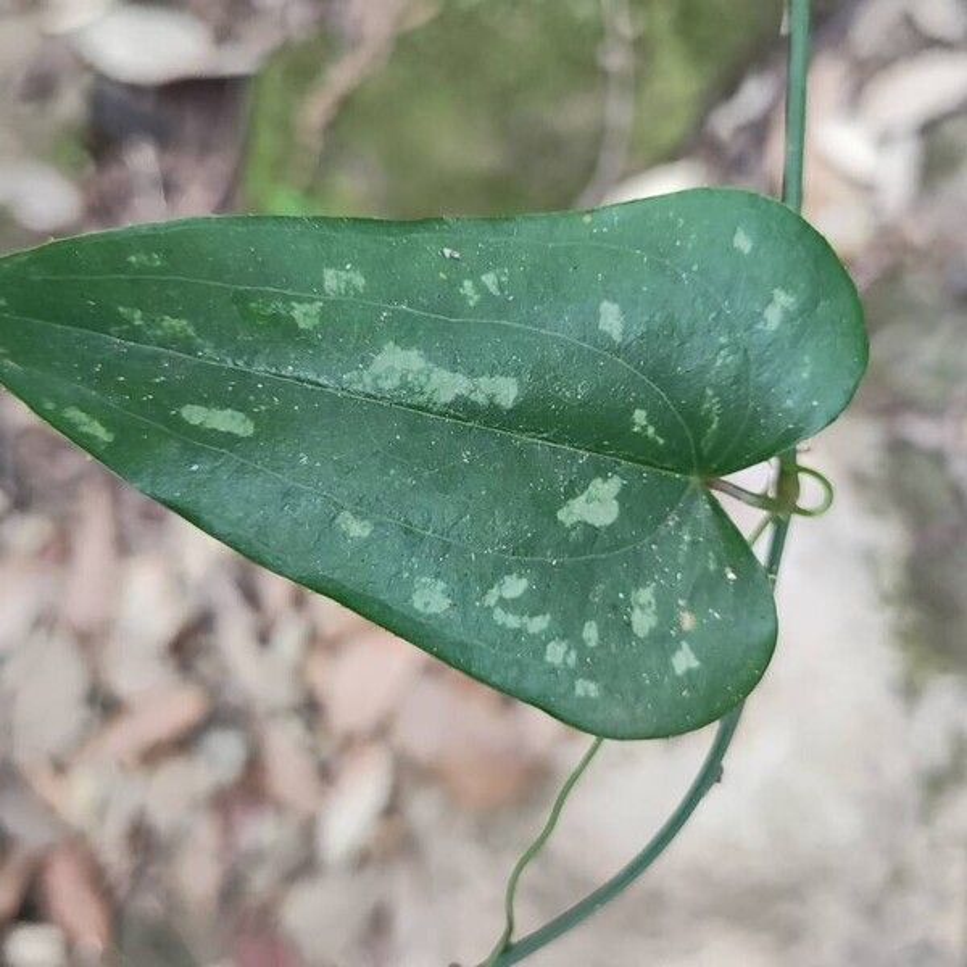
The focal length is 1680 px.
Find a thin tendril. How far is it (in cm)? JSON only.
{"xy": [537, 850], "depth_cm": 18.1}
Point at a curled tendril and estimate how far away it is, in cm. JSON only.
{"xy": [784, 493], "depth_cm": 17.0}
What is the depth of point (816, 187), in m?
0.264
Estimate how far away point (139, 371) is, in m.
0.150
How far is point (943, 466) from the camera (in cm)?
24.8
